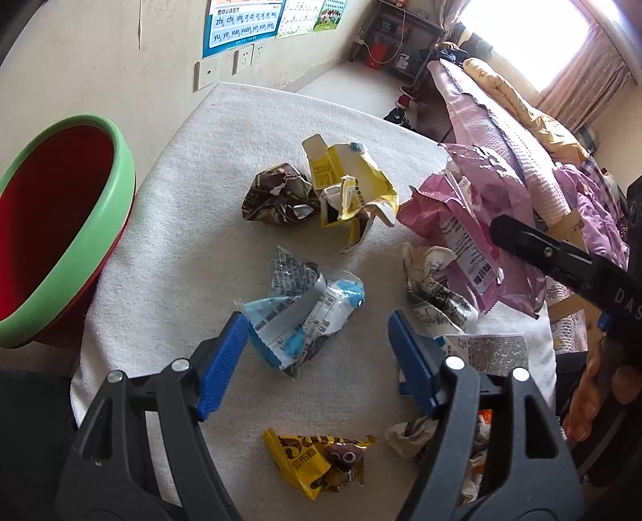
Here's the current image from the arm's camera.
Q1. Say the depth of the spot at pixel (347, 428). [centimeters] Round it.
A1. Approximately 13 centimeters.

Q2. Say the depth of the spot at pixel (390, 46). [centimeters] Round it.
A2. Approximately 163 centimeters.

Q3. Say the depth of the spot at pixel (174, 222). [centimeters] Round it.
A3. Approximately 16 centimeters.

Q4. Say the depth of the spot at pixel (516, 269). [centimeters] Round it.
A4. Approximately 11 centimeters.

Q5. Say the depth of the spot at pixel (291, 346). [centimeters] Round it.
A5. Approximately 12 centimeters.

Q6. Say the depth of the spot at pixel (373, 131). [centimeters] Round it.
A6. Approximately 30 centimeters.

